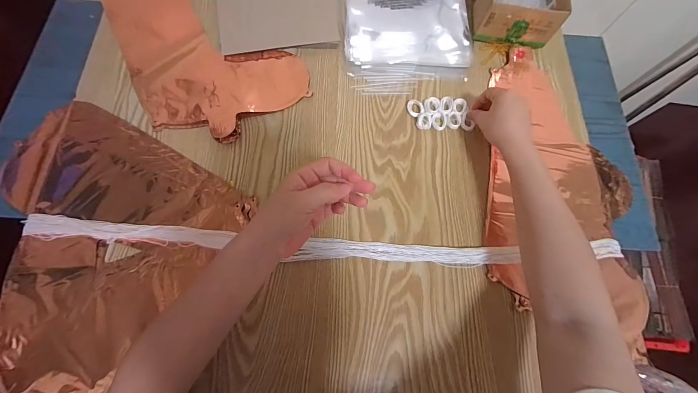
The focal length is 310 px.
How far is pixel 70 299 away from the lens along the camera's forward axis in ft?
1.252

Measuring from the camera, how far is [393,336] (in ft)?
1.265

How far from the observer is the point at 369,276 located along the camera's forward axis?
0.408 meters

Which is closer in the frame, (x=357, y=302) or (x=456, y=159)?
(x=357, y=302)

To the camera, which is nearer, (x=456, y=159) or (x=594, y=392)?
(x=594, y=392)

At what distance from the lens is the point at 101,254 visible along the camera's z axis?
39.6 cm

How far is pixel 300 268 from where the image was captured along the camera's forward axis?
40.7 centimetres

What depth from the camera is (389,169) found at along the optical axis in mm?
456

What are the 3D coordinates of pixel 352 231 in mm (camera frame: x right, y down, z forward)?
(5, 49, 424)

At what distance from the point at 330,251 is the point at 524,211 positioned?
242mm

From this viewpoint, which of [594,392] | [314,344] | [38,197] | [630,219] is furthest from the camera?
[630,219]

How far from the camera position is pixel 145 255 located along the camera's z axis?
399 mm

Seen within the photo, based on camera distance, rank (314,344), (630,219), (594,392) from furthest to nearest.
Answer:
(630,219)
(314,344)
(594,392)

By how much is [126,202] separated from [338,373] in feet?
1.173

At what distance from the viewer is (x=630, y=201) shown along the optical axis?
47.6cm

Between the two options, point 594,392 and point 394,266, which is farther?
point 394,266

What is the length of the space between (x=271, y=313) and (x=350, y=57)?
40.8 centimetres

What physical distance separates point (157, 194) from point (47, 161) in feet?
0.583

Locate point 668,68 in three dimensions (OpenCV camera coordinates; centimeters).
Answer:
(94.6, -37.8, 90.7)

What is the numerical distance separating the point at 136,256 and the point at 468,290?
1.440ft

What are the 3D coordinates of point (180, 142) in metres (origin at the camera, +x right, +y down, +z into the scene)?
(-0.252, -0.081, 0.457)

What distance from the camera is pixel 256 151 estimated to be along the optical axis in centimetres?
45.5

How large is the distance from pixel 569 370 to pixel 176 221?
0.473 meters
